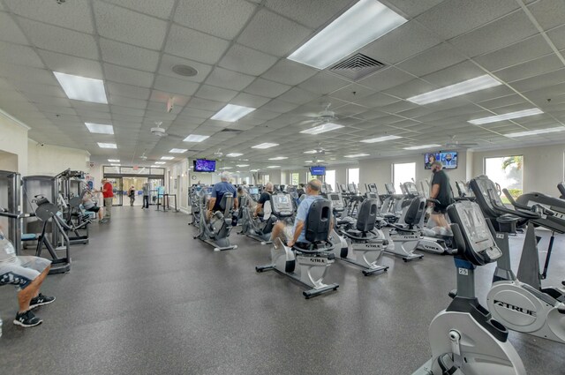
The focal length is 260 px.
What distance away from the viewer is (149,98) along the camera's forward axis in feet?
15.7

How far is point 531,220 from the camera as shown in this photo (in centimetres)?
227

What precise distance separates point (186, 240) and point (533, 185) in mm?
11717

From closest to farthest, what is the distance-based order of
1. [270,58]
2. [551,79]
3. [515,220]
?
[515,220]
[270,58]
[551,79]

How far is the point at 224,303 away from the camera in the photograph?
292 cm

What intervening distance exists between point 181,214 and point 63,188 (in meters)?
6.44

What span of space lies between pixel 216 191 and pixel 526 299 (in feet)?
16.3

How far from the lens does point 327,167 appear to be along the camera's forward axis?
58.0 feet

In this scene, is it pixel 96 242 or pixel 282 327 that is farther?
pixel 96 242

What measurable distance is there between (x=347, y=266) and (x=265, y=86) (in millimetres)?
3300

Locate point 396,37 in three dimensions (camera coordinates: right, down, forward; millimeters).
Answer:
(1276, -1675, 2863)

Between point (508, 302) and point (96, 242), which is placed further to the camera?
point (96, 242)

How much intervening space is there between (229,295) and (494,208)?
289cm

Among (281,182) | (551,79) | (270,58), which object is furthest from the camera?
(281,182)

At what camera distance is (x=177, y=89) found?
4410mm

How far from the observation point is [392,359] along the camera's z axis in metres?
1.96

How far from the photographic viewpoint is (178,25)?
2.67 m

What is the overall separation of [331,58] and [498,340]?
3253mm

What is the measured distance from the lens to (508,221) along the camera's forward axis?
7.10 feet

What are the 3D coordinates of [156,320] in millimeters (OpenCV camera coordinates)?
(-1237, 1311, 2523)

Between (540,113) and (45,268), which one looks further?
(540,113)

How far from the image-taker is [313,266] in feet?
10.6

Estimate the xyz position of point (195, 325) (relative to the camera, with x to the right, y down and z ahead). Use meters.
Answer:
(-0.83, 1.31, 2.45)
